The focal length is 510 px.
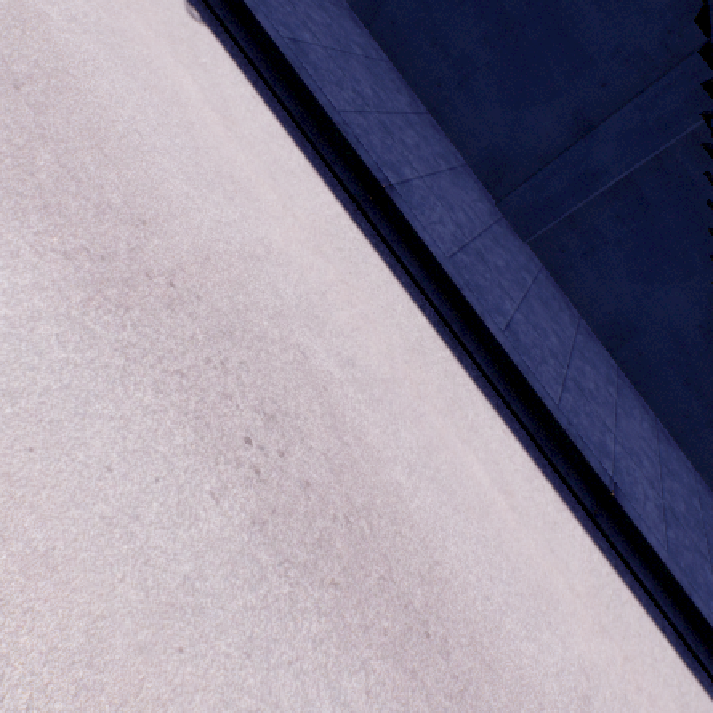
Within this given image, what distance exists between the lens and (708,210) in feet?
30.4

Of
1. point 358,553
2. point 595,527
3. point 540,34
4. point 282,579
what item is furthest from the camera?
point 540,34

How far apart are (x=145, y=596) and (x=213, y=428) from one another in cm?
111

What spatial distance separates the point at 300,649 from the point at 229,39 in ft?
22.3

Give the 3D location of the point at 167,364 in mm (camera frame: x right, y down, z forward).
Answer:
(-1272, 57, 3311)

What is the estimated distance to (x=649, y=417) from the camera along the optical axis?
10448 millimetres

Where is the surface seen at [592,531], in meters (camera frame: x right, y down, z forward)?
(2.90, 2.19, 6.71)

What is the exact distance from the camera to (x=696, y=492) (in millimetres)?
10040

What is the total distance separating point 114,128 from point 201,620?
3761 millimetres

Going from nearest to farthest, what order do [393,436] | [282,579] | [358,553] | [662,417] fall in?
1. [282,579]
2. [358,553]
3. [393,436]
4. [662,417]

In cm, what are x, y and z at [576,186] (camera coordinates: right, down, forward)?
(389, -305, 970)

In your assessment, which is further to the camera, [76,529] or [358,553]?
[358,553]

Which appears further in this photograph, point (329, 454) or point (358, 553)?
point (329, 454)

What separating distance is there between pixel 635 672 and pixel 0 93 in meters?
7.87

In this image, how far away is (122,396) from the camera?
2.96 m

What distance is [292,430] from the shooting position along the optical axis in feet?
12.6

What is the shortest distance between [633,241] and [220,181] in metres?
8.08

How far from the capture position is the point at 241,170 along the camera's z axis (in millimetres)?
5096

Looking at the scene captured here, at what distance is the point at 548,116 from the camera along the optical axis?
9.64 meters

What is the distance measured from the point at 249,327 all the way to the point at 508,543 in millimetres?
3338

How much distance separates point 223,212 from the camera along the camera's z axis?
14.9 feet

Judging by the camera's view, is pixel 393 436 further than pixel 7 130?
Yes

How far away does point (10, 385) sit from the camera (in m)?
2.53
